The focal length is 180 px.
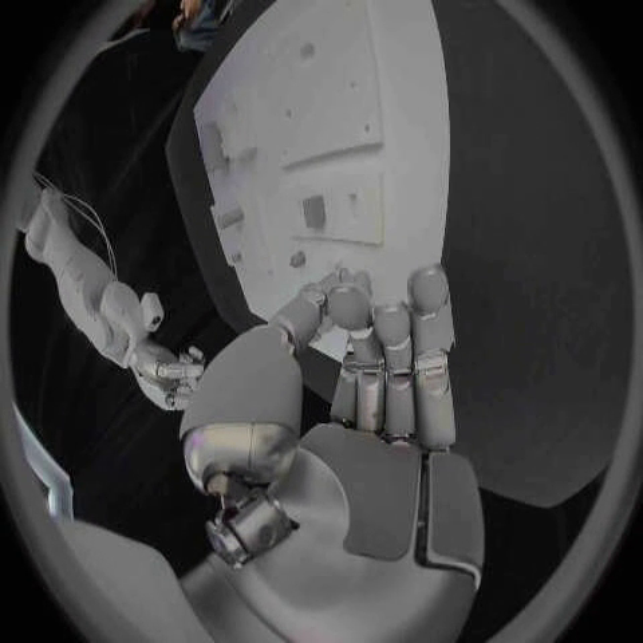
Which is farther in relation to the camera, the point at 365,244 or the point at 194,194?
the point at 194,194

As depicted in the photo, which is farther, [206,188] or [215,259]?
[215,259]

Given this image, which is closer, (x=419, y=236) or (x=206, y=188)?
(x=419, y=236)

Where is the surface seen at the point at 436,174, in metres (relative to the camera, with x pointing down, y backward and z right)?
(-0.087, -0.103, 0.082)

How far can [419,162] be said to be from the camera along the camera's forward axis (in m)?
0.106

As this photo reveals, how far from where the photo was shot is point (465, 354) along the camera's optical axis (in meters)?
0.160

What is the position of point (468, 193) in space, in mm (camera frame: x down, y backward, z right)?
(-77, -98, 107)

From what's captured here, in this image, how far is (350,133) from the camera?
116mm

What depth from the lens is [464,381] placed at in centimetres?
17.4

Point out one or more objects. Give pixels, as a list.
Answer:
- board (335,109)

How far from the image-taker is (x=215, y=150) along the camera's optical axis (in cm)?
18.5

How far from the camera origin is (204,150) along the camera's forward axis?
7.19 inches

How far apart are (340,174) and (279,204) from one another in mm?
96

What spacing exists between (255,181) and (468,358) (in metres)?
0.311

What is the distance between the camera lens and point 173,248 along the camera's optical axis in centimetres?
89.6

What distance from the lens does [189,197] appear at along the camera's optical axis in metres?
0.370

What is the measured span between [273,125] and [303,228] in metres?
0.102

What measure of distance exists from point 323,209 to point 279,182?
7.2cm
